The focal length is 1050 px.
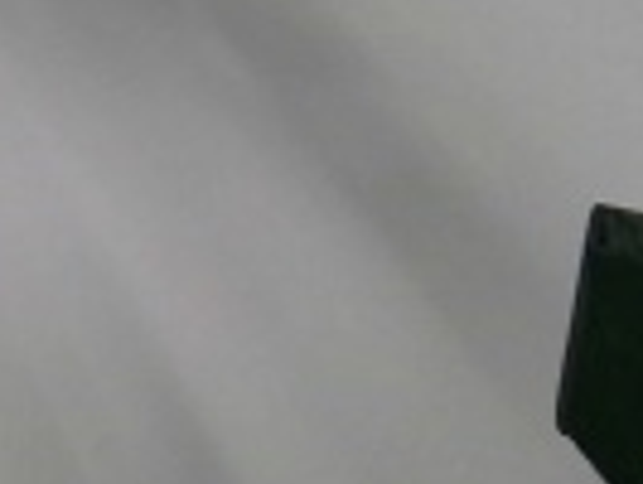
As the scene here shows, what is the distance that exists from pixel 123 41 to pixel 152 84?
1.5 centimetres

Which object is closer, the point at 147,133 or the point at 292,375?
the point at 292,375

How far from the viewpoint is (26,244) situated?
0.218 metres

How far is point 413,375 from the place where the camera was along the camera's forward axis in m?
0.215

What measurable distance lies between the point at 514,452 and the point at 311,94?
90 mm

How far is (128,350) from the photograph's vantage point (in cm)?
20.9

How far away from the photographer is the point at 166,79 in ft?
0.801

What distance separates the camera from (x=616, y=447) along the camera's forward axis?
9.9cm

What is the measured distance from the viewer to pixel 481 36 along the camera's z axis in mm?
261

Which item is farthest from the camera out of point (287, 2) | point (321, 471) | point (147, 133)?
point (287, 2)

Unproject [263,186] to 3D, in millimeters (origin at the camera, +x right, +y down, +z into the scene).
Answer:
(-13, -12, 232)

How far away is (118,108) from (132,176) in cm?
1.9

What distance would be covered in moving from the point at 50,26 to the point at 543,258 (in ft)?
0.407

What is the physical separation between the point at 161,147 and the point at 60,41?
40 millimetres

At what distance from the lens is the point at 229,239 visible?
22.4 cm

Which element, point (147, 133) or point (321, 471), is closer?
point (321, 471)

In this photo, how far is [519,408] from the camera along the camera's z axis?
0.701ft

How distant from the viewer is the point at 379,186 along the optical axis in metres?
0.236

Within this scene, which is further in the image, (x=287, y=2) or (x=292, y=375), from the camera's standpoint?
(x=287, y=2)

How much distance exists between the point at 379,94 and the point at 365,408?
77 mm

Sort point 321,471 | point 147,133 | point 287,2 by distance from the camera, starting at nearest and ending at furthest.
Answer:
point 321,471 → point 147,133 → point 287,2

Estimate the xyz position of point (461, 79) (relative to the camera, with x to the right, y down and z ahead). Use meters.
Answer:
(0.031, -0.038, 0.253)

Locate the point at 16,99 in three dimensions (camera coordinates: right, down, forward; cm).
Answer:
(-7.1, -3.3, 23.6)
